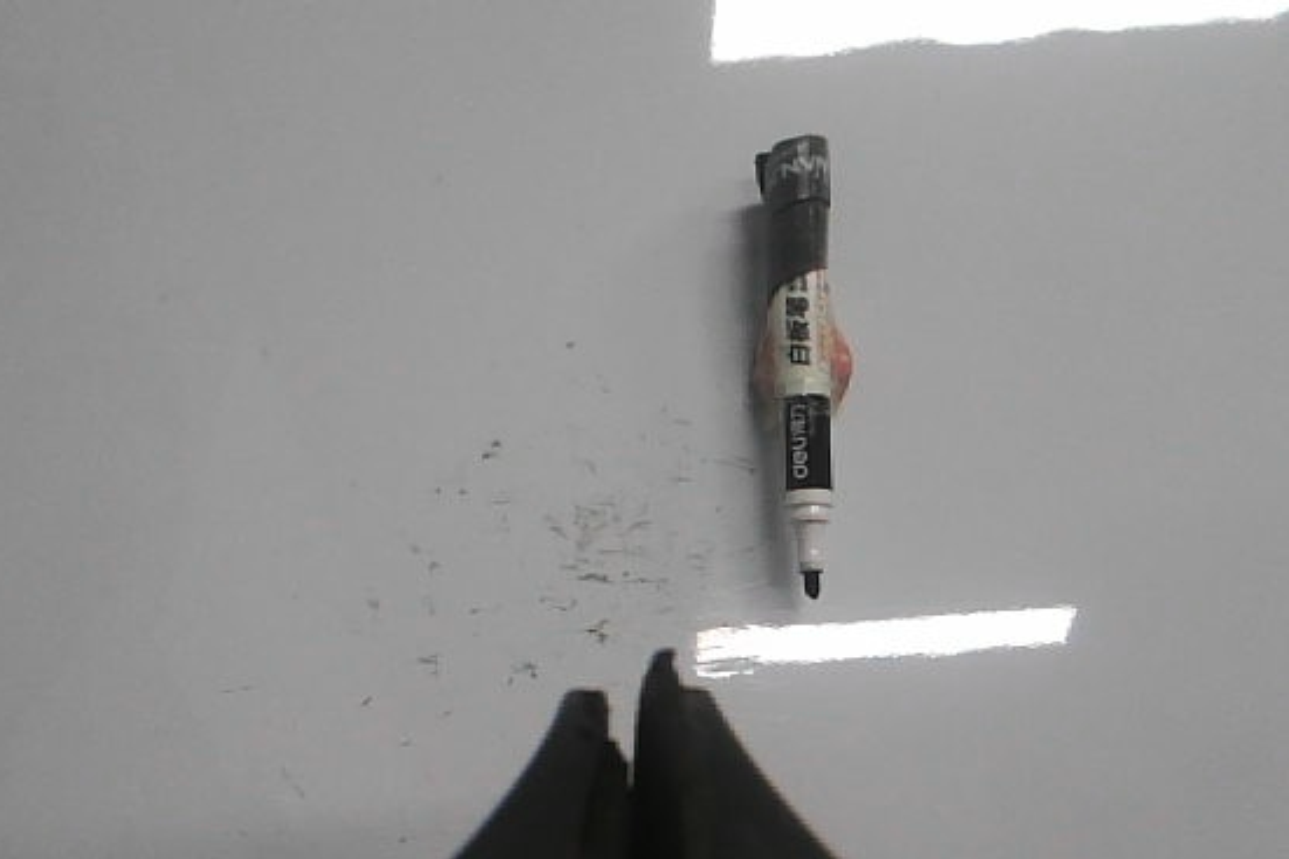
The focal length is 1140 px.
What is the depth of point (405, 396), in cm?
35.4
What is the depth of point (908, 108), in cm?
37.4
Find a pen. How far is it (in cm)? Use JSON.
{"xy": [805, 361], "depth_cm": 33.3}
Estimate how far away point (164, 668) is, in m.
0.338
